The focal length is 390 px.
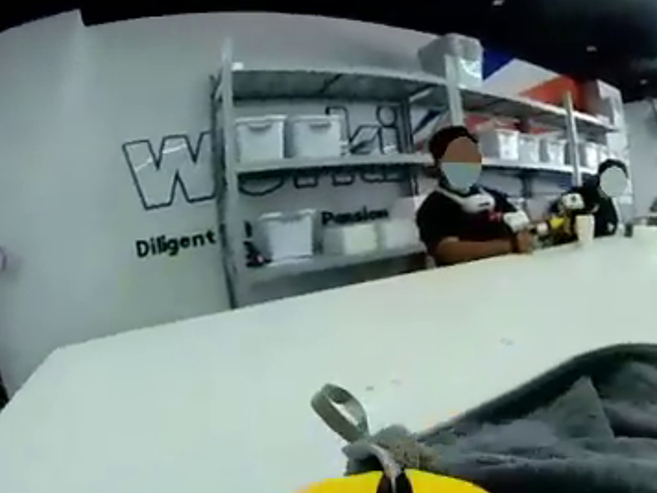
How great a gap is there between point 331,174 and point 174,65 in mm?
1419

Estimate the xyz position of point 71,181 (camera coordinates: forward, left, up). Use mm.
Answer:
(2077, 1648, 461)

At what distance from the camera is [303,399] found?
391 millimetres

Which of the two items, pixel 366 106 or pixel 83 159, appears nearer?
pixel 83 159

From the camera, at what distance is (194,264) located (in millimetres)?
2473

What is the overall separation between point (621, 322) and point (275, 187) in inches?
95.78

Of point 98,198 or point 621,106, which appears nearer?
point 98,198

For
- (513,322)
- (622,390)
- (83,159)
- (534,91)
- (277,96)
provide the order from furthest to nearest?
(534,91)
(277,96)
(83,159)
(513,322)
(622,390)

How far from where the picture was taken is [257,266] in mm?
2185

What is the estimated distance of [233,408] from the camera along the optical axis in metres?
0.385

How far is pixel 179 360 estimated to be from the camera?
1.898 feet

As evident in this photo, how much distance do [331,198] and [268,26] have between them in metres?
1.448

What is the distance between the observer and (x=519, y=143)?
9.599 feet

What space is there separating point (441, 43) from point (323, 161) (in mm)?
1505

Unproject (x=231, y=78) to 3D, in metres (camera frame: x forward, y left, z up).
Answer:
(1.916, 0.536, 0.898)

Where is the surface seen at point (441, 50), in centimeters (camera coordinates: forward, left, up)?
(267.2, -80.5, 154.1)

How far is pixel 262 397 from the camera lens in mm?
405

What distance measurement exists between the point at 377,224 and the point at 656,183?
4464 mm

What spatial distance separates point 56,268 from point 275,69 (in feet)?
5.781

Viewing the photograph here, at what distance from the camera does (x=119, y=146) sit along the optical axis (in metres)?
2.231

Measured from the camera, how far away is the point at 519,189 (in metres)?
3.613

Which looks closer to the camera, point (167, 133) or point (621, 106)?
point (167, 133)

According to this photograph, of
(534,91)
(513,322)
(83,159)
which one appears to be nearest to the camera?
(513,322)
